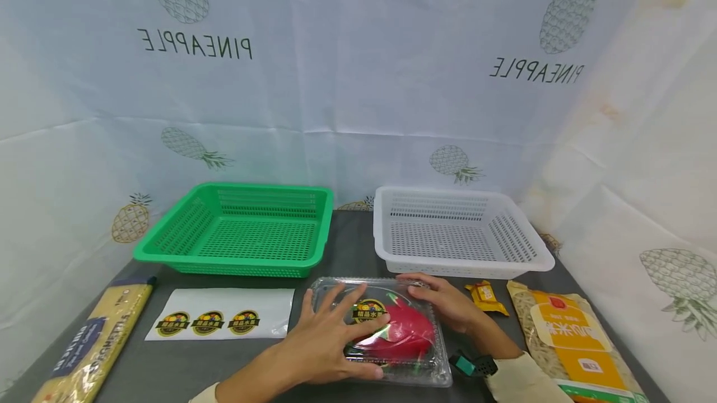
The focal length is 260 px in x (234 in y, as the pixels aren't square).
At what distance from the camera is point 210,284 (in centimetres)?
53.6

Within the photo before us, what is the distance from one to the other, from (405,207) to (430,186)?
0.294 ft

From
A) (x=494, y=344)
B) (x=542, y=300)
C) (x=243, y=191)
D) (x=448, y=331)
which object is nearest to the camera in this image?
(x=494, y=344)

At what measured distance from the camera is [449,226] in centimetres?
70.7

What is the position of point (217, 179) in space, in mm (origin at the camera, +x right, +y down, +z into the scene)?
(-372, -64, 677)

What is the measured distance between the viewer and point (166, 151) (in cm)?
61.8

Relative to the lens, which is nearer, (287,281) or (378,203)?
(287,281)

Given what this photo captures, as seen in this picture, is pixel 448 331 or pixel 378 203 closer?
pixel 448 331

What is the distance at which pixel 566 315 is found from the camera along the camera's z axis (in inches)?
18.92

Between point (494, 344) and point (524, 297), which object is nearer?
point (494, 344)

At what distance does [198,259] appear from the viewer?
0.50 m

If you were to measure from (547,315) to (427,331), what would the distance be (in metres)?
0.27

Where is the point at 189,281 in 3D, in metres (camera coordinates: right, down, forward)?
(-0.347, 0.183, 0.527)

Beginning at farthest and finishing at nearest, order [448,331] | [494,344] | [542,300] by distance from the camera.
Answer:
[542,300], [448,331], [494,344]

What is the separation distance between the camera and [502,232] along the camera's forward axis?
0.64m

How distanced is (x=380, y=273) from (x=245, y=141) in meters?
0.45

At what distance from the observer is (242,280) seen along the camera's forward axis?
0.54 m

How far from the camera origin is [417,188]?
68.8 cm

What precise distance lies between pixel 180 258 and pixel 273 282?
0.18 metres

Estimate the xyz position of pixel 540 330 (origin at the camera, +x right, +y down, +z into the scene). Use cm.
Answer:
(32.6, 25.7, 46.2)

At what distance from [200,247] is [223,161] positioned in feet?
0.76

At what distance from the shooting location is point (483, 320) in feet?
1.30

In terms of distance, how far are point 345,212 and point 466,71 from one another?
1.527 feet
